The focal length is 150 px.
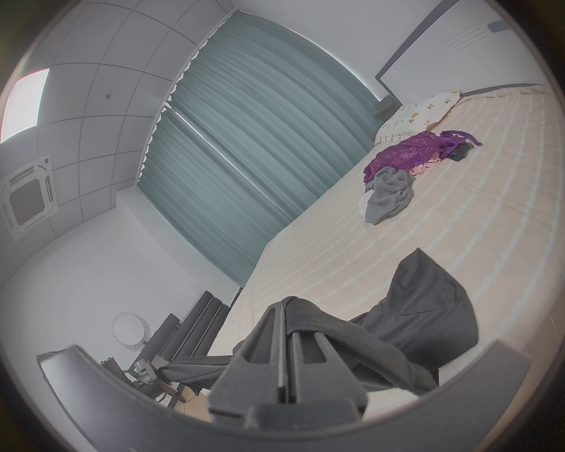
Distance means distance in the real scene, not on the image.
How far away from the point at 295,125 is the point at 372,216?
1.423 m

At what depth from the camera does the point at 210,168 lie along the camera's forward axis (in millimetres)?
1803

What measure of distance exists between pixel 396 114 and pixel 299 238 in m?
1.264

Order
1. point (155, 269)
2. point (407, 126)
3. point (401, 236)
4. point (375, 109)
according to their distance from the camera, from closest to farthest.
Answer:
point (401, 236), point (407, 126), point (375, 109), point (155, 269)

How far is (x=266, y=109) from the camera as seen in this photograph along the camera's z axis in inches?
55.41

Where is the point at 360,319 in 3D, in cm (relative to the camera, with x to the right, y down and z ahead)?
(15.9, 18.9, 26.0)

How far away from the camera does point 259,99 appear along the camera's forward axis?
1368mm

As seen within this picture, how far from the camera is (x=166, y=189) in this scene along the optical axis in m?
2.085

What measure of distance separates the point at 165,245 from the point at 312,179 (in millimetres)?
2445

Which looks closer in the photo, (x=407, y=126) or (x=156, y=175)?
(x=407, y=126)

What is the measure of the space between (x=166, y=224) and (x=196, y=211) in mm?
785

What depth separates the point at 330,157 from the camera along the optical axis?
151.7 centimetres

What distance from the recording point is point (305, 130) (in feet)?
4.734

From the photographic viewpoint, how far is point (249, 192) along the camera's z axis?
184.7cm

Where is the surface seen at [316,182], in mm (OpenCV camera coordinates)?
(382, -488, 1660)

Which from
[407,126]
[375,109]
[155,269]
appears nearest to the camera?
[407,126]

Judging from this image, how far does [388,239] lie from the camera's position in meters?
0.378

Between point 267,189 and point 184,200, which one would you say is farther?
point 184,200

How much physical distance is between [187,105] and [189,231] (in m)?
1.927

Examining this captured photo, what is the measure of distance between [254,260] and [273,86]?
2311 mm

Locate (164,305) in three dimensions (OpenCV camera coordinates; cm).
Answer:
(-178.5, 120.5, 178.6)

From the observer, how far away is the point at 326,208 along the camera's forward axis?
40.82 inches

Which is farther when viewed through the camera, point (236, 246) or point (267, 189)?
point (236, 246)
